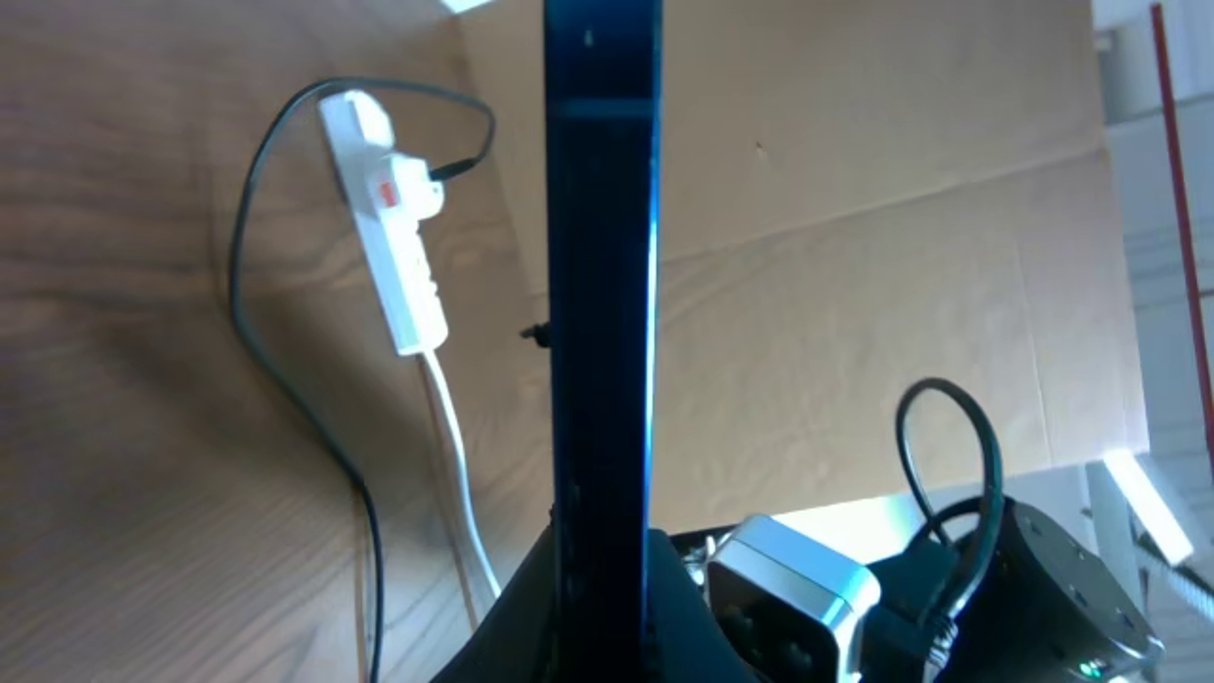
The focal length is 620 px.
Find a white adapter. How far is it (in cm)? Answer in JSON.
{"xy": [393, 196], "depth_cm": 45.4}
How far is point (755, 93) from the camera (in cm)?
84.3
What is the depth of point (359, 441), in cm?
42.2
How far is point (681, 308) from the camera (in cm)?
91.3
